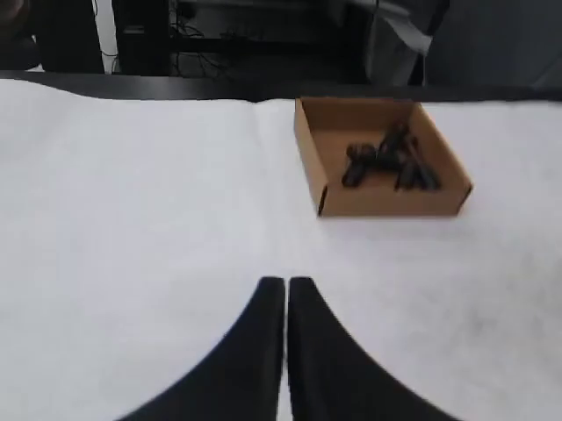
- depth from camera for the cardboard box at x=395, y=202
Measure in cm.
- ~40.7 cm
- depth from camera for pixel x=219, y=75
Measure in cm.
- ~202.0 cm
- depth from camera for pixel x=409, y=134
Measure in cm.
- ~53.5 cm
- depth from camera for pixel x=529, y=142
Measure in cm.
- ~57.7 cm
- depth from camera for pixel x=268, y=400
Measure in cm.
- ~6.4 cm
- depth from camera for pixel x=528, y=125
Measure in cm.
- ~60.8 cm
